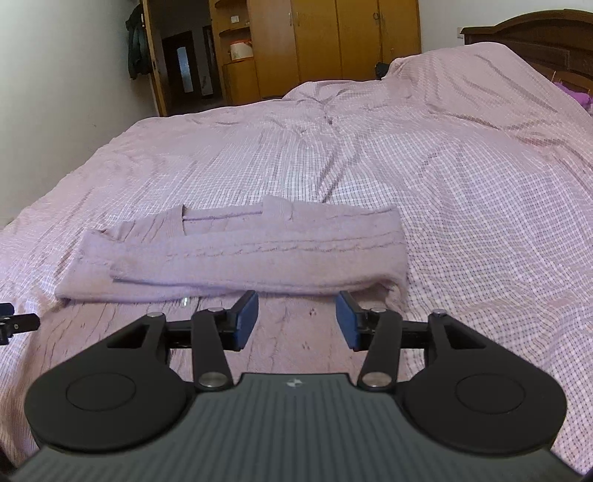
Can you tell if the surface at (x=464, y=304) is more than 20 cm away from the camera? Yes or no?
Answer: Yes.
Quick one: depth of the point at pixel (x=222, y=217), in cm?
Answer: Roughly 50.8 cm.
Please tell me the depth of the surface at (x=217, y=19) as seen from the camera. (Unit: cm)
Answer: Roughly 253.4 cm.
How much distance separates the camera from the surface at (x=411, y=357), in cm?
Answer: Roughly 23.6 cm.
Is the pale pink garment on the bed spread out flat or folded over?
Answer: It is partly folded over on itself.
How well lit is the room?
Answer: The room is evenly and brightly lit, though the doorway at the back is dark.
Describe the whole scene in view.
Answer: A pale pink garment lies partly folded on a bed covered with a pink and white checked sheet. The two black fingers of a gripper reach in from the bottom of the view. Behind the bed are wooden cupboards, a doorway and part of a dark wooden headboard.
